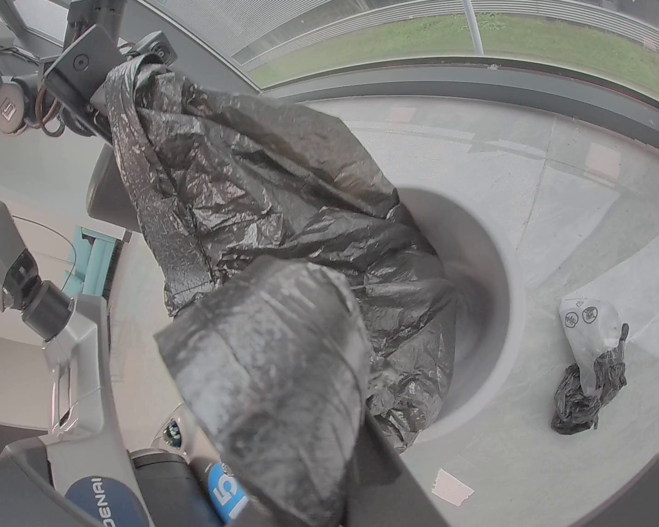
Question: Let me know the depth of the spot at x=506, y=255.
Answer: 14.4 centimeters.

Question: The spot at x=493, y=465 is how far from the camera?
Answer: 25.5 centimeters.

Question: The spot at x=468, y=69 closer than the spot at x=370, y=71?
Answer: Yes.

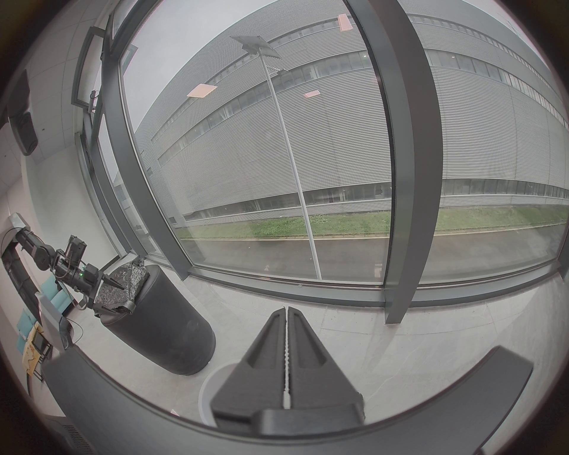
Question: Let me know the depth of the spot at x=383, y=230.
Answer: 50.0 centimeters.

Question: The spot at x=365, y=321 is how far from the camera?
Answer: 54.7 centimeters.

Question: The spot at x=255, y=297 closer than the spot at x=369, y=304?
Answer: No.

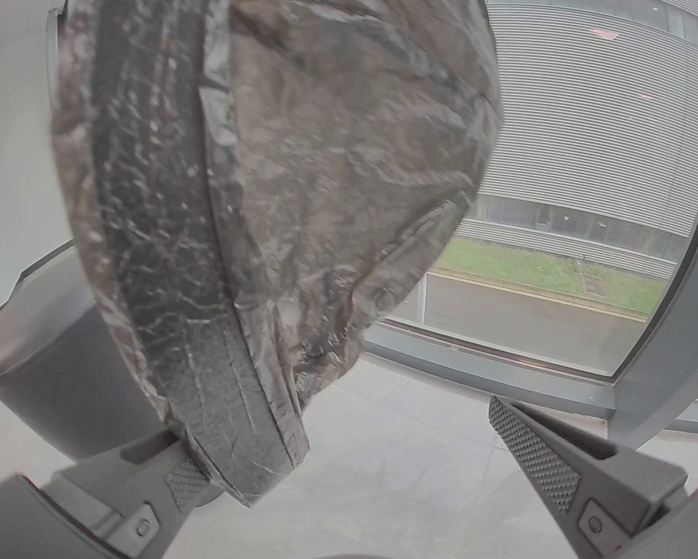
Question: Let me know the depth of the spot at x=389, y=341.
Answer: 64.6 centimeters.

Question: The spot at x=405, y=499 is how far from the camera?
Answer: 36.0 centimeters.

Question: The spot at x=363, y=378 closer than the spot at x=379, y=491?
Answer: No.

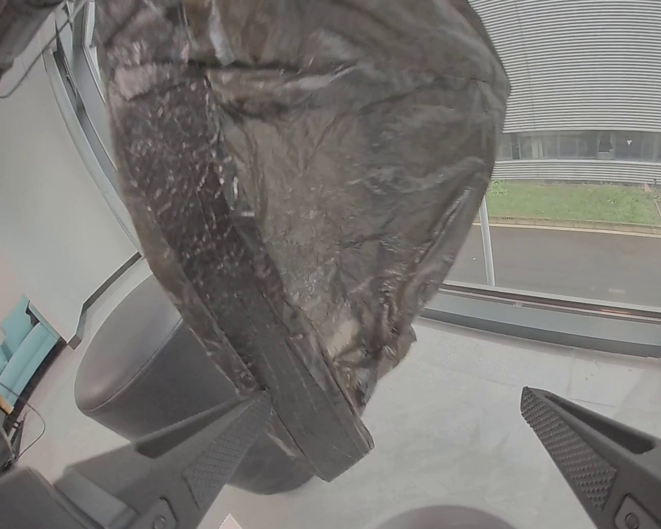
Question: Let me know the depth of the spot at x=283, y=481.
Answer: 45.2 centimeters.

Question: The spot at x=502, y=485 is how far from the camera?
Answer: 31.9 centimeters.

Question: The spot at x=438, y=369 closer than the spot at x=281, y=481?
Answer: No.

